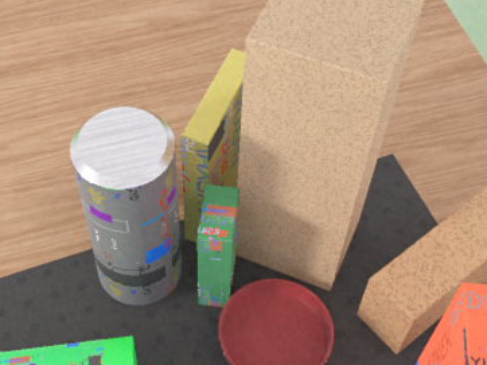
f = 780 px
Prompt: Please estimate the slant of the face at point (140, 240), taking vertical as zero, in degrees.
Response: 0 deg

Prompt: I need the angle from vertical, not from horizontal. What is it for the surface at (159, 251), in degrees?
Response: 0 deg

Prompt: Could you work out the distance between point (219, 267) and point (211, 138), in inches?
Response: 3 inches

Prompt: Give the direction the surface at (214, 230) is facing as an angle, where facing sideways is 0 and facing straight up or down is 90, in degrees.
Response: 89 deg

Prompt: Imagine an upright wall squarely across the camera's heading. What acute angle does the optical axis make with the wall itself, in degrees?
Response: 36 deg

